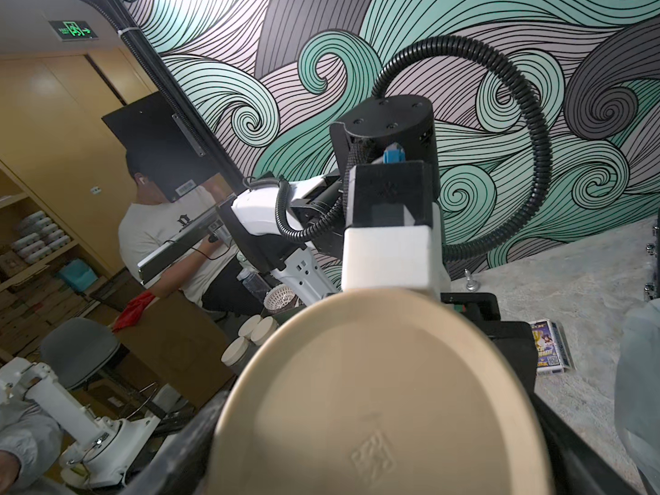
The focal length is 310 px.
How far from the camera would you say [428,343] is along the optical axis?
0.08 metres

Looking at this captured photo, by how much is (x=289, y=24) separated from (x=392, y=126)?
0.56m

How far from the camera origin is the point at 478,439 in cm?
6.9

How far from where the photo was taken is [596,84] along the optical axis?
0.51 meters

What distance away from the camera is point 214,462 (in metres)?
0.08

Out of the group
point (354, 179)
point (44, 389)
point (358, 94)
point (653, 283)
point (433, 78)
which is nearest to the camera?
point (354, 179)

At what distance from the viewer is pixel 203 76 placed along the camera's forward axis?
0.71 metres

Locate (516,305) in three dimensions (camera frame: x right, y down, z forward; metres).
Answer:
(0.398, 0.115, 0.602)

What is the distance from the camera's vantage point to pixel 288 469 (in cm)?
7.8

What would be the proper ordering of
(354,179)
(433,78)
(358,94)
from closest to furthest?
1. (354,179)
2. (433,78)
3. (358,94)

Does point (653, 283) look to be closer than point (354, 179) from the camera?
No

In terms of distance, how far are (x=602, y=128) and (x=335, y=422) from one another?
0.77m

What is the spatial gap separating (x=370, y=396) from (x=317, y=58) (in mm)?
671

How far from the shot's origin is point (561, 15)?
1.550ft

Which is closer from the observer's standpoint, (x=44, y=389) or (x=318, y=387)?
(x=318, y=387)

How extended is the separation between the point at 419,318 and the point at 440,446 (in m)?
0.03

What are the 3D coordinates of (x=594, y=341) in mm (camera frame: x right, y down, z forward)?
(445, 148, 457)

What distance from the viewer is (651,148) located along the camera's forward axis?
52.7 cm

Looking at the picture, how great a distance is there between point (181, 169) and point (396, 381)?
97.4cm

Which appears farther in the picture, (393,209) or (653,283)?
(653,283)

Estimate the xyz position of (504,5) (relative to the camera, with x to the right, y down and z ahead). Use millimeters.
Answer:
(313, -405, 490)

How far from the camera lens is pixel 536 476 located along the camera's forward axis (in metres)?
0.06

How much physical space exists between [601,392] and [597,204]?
16.39 inches
